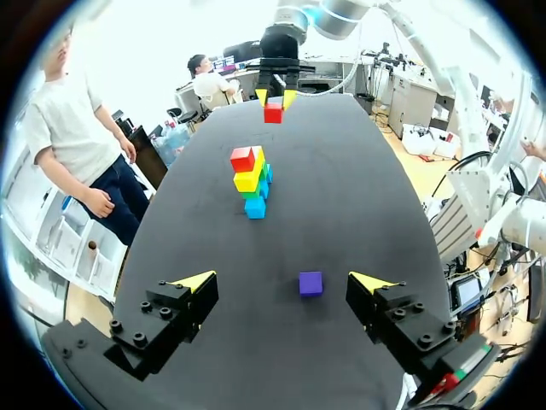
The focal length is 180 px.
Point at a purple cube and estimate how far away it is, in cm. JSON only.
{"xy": [311, 283], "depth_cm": 22.7}
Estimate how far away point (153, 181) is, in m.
1.566
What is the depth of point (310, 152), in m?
0.441
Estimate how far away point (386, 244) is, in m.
0.268
